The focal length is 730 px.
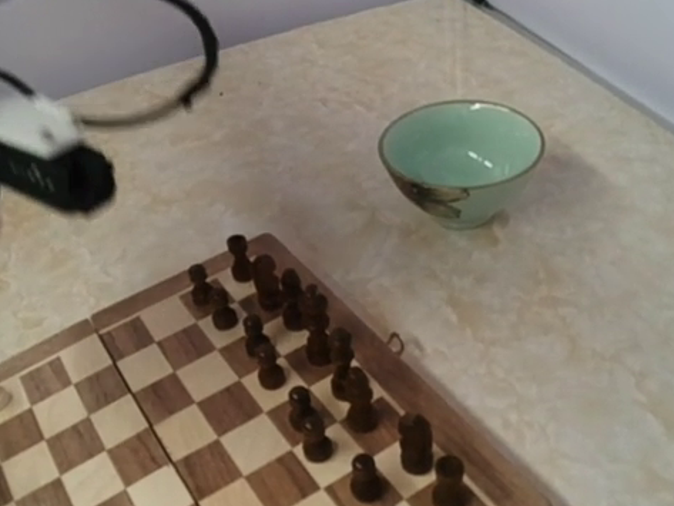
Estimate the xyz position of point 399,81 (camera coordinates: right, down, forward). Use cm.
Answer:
(6.5, -17.6, 74.0)

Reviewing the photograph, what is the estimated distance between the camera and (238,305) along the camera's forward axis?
47.3 cm

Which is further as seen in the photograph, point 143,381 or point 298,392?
point 143,381

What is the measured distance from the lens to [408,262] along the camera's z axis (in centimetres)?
52.6

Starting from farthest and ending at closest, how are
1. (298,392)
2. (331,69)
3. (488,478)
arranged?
(331,69) > (298,392) > (488,478)

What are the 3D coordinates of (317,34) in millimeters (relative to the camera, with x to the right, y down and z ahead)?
(-23, -263, 859)

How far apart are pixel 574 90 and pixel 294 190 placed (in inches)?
11.95

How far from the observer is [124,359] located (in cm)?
44.5

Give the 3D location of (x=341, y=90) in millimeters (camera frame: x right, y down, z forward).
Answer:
(5, -167, 741)

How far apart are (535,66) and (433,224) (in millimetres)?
286

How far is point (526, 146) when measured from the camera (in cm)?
53.2

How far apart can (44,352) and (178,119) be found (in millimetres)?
350

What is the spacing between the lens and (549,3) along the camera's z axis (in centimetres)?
79.3

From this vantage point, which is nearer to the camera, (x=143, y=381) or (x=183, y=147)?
(x=143, y=381)

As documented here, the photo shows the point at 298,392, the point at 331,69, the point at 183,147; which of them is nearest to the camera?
the point at 298,392

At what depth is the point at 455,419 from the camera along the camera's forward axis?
38.9 cm

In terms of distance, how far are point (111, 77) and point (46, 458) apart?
595mm

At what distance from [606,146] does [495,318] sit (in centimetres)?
23.6

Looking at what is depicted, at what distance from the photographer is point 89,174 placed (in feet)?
1.03

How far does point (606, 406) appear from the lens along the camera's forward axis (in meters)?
0.41

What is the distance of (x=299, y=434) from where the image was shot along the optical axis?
39.0 cm

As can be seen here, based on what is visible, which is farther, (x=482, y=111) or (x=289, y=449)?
(x=482, y=111)

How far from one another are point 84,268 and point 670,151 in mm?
503
